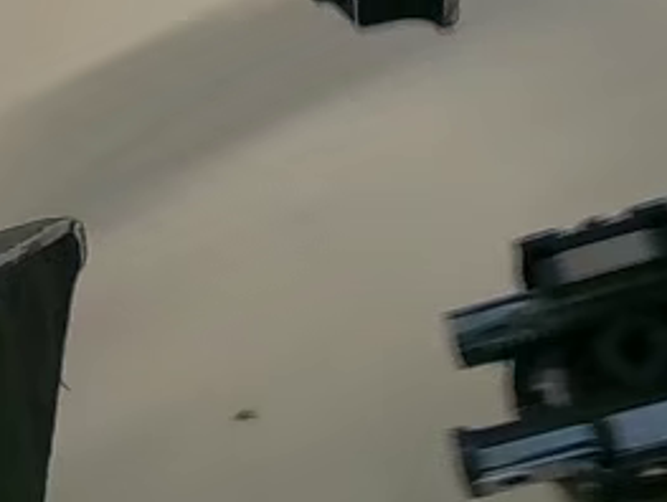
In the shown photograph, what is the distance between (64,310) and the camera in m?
0.098

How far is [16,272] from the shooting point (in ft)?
0.278

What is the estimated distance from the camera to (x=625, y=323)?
19.5 cm

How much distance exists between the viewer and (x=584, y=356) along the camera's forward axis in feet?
0.654
